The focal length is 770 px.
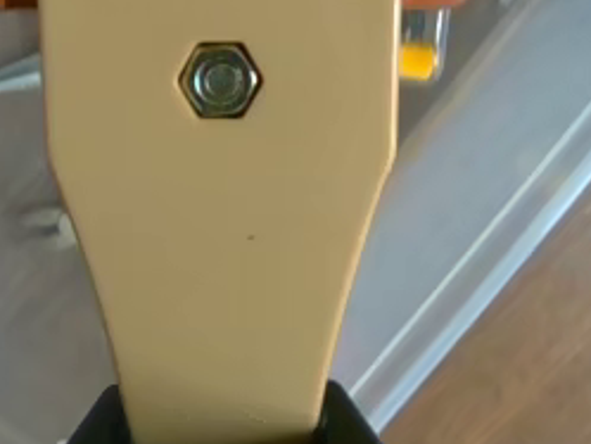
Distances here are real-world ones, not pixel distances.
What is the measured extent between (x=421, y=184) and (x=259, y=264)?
23.3 cm

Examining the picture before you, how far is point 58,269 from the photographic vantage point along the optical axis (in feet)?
0.965

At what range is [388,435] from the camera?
325 mm

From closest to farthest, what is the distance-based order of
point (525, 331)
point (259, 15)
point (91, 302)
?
1. point (259, 15)
2. point (91, 302)
3. point (525, 331)

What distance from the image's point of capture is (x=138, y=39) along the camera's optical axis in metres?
0.068

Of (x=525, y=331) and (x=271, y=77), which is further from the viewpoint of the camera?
(x=525, y=331)

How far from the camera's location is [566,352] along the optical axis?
32.5 cm

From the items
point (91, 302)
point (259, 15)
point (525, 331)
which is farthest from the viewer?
point (525, 331)

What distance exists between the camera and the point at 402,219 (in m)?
0.305

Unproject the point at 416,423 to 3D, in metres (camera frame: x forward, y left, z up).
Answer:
(0.325, -0.048, -0.080)

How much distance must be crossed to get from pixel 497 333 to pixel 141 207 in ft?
0.878

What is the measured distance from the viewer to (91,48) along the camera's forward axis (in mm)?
68

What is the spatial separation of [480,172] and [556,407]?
0.103 metres

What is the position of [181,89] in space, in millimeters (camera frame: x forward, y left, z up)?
(70, 11, 12)

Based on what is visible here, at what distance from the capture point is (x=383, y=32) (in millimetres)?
70

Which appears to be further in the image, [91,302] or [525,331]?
[525,331]

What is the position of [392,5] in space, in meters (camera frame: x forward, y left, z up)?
(0.069, -0.009, 0.020)

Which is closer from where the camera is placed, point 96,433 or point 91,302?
point 96,433

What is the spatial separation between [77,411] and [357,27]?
0.892ft

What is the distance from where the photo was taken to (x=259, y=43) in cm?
6.9

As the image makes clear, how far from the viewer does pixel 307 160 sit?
7.3 centimetres

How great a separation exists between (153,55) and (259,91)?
0.034 ft
